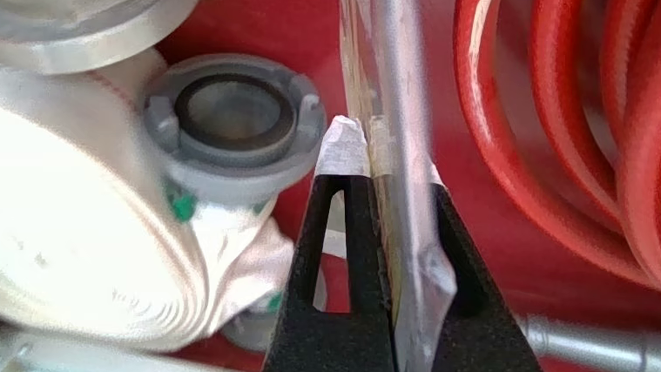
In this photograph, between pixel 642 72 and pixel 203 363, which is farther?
pixel 203 363

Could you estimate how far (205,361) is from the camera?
475mm

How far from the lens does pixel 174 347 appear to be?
45.4 centimetres

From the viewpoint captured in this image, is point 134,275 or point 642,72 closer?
point 642,72

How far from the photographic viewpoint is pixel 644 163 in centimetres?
22.3

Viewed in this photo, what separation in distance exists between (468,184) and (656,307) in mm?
216

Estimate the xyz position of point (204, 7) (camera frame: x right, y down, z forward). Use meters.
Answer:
(-0.079, -0.112, 0.347)

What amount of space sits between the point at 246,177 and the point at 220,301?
0.553 ft

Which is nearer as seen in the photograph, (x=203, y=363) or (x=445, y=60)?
(x=445, y=60)

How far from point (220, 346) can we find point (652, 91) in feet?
1.309

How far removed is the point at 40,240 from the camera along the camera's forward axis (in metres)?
0.367

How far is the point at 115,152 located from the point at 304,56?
13.4 cm

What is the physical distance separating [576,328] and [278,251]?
0.245 meters

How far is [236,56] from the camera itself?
1.183 ft

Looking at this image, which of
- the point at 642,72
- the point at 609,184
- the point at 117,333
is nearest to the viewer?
the point at 642,72

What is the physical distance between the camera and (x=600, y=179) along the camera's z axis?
301 mm

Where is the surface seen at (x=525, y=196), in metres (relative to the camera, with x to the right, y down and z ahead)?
(0.106, 0.005, 0.309)

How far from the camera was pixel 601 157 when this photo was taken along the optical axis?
11.79 inches

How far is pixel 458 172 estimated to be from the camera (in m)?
0.416

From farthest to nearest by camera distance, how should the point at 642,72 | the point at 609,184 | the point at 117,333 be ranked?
the point at 117,333, the point at 609,184, the point at 642,72

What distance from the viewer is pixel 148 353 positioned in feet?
1.502

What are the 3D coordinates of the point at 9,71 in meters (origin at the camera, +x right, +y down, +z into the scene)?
(-0.162, -0.058, 0.278)

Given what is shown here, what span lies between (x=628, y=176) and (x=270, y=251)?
0.292 m
